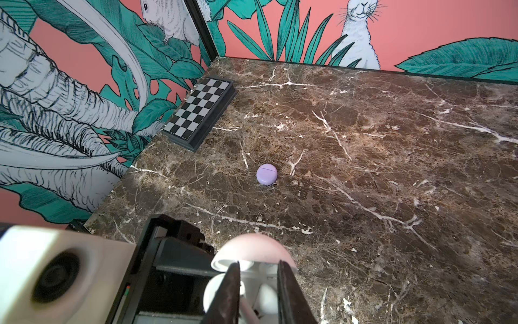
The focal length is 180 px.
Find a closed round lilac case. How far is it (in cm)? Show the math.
Pixel: (266, 174)
Endpoints: (267, 163), (267, 185)
Size in pixels = 185 - 163 = 22 px
True size ~ 4.8 cm
Depth = focal length * true size / size in pixels = 180 * 4.8 / 22 = 39.3 cm
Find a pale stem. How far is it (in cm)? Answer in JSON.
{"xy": [248, 308], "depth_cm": 9.2}
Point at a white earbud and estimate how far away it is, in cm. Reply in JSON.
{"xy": [268, 297], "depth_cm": 9.5}
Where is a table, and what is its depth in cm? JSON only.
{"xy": [392, 140], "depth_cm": 40.2}
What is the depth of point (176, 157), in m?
0.540
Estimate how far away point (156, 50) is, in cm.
59.0
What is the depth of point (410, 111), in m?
0.424
